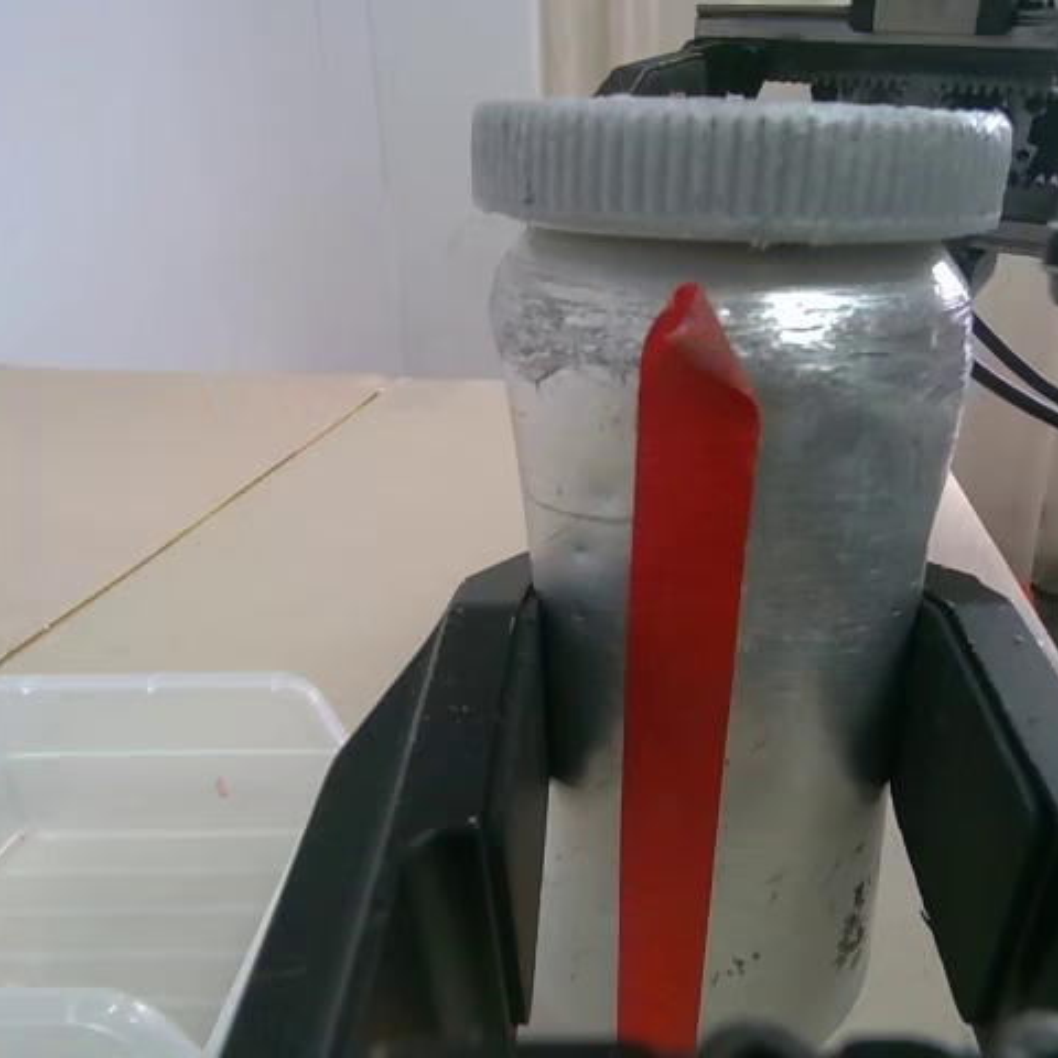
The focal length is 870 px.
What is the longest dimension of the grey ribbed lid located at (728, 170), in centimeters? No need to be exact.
around 4 cm
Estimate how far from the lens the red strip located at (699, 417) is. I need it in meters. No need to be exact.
around 0.06 m
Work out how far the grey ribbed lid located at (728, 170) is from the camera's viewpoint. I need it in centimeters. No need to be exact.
around 6 cm
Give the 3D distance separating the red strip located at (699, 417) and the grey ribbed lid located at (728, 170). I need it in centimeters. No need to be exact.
around 2 cm
